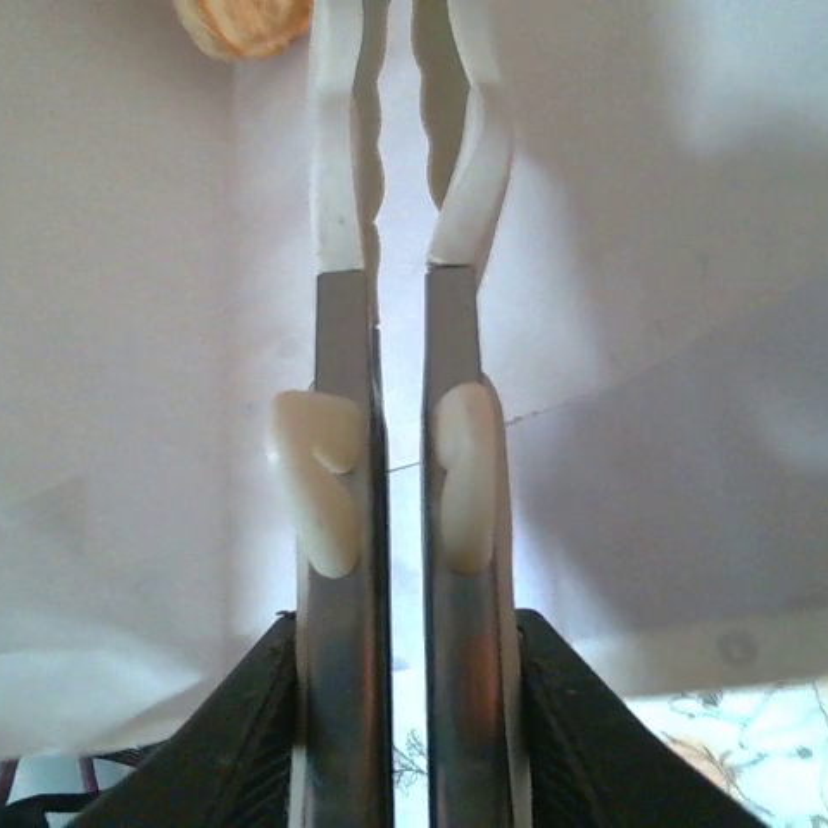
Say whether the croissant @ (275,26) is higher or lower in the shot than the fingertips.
higher
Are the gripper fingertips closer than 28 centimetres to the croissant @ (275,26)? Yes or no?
yes
